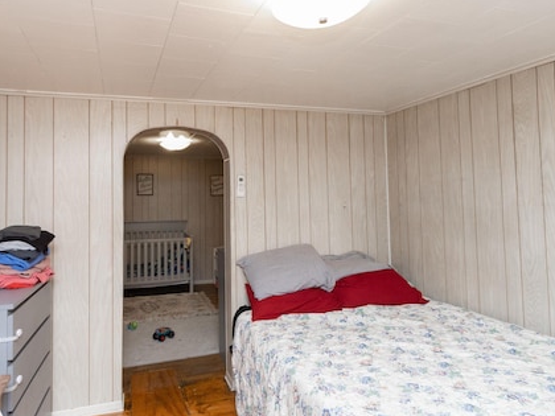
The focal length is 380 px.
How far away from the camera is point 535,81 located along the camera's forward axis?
241cm

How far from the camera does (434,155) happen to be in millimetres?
3239

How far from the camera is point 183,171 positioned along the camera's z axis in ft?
22.5

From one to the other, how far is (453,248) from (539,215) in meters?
0.74

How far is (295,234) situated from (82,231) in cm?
173

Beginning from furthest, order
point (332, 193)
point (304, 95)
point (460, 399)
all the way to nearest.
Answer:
1. point (332, 193)
2. point (304, 95)
3. point (460, 399)

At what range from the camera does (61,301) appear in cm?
280

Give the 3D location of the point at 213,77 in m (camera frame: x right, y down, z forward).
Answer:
(-0.43, -0.87, 2.48)

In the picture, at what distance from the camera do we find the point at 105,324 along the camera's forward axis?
9.53ft

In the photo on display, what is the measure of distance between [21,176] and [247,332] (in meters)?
1.99

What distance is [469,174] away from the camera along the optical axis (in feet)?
9.63

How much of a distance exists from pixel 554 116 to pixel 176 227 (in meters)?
5.67

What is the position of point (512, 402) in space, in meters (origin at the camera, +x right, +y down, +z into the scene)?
(0.96, 0.79, 1.65)

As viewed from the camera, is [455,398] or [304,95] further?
[304,95]

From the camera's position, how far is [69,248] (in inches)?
111

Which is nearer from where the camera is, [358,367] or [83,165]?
[358,367]

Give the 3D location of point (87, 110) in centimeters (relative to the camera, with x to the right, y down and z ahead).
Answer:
(-146, -75, 284)

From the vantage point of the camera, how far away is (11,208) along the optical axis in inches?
106

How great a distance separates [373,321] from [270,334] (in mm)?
732

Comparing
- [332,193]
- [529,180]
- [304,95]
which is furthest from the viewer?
[332,193]

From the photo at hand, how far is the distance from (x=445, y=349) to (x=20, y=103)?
3.26 m

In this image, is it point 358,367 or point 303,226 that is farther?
point 303,226

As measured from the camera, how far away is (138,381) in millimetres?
3291
